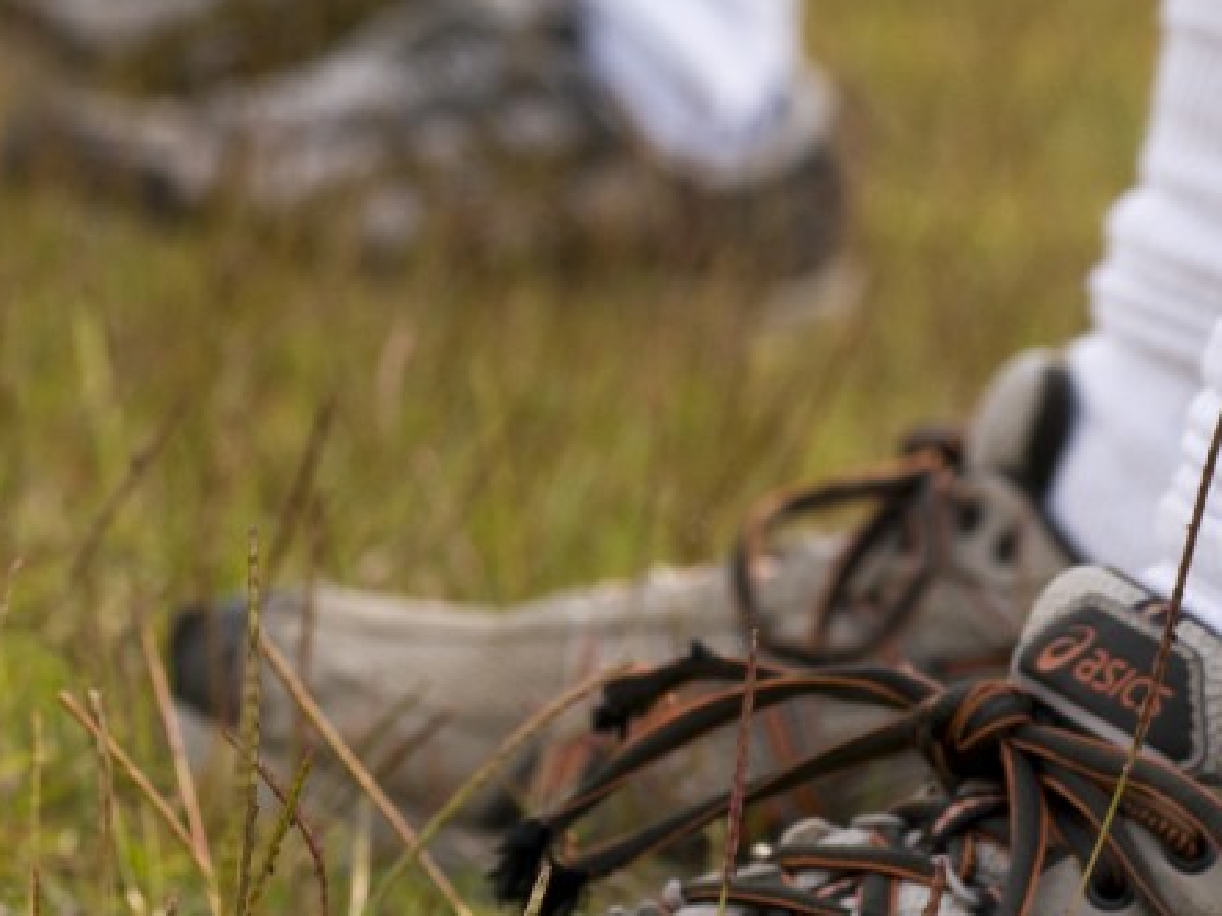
Of the shoe lace near (x=897, y=864) and the asics running shoe near (x=462, y=150), nearest the camera position is the shoe lace.
Of the shoe tongue near (x=1198, y=704) and the white crew sock near (x=1168, y=252), the one with the larger depth is the white crew sock.
The direct distance between the athletic shoe near (x=773, y=594) and the shoe tongue near (x=1198, y=704) works out to 20.2 centimetres.
Of the athletic shoe near (x=773, y=594) and the asics logo near (x=1115, y=680), nearest the camera position is the asics logo.
